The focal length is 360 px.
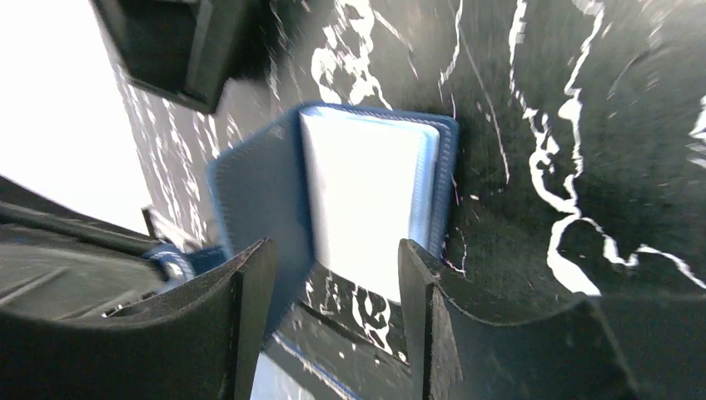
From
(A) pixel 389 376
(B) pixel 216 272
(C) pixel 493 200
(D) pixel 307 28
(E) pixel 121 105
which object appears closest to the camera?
(B) pixel 216 272

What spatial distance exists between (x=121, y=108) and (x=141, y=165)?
10.6cm

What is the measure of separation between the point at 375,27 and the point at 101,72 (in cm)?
64.6

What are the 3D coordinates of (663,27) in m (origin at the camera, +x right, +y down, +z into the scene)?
(0.096, -0.055, 0.111)

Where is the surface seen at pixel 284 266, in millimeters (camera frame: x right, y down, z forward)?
(-38, 34, 199)

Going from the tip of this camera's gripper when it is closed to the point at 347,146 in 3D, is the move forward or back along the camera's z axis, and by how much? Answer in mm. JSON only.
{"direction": "forward", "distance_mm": 31}

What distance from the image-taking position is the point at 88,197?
650 mm

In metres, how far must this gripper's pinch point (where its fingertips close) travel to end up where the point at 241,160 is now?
0.056

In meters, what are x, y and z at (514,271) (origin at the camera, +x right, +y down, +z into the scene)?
(0.078, 0.033, 0.174)

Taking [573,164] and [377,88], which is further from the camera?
[377,88]

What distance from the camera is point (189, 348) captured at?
7.0cm

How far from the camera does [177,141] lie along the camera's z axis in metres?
0.475

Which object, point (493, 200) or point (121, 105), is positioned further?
point (121, 105)

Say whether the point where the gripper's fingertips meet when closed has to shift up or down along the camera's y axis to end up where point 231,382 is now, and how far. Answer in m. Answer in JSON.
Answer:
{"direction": "down", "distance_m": 0.029}

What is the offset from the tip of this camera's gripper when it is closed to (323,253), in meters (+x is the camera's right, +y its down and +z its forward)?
(-0.011, 0.014, 0.078)

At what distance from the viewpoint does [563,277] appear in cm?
15.8

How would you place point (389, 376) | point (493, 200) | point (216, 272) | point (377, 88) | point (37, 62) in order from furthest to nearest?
point (37, 62) → point (389, 376) → point (377, 88) → point (493, 200) → point (216, 272)

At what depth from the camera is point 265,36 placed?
26.3 cm

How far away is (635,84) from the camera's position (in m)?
0.120

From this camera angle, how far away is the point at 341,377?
13.49 inches

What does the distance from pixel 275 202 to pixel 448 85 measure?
10.2 centimetres

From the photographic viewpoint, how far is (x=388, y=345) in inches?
10.55

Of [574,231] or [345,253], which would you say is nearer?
[574,231]

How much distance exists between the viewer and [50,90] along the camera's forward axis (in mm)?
587

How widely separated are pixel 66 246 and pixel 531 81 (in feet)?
0.629

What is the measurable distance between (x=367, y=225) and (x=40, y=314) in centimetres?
14.9

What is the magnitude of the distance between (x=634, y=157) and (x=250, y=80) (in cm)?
26.6
